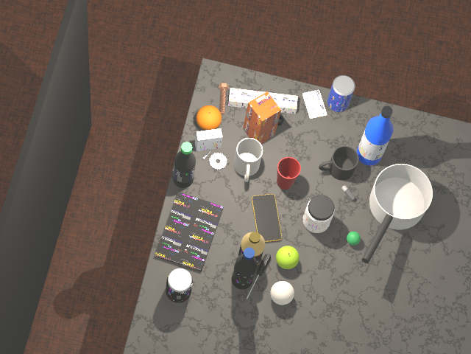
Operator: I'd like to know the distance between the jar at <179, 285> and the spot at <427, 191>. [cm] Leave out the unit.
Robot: 78
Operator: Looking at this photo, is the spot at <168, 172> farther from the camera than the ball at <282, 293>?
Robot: Yep.
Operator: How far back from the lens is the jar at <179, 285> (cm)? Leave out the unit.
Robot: 389
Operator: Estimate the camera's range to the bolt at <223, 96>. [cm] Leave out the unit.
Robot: 422
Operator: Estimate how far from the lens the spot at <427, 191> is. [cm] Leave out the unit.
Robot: 412
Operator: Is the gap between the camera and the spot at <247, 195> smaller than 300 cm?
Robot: Nope.
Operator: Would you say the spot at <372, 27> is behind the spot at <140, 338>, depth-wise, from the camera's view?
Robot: Yep.
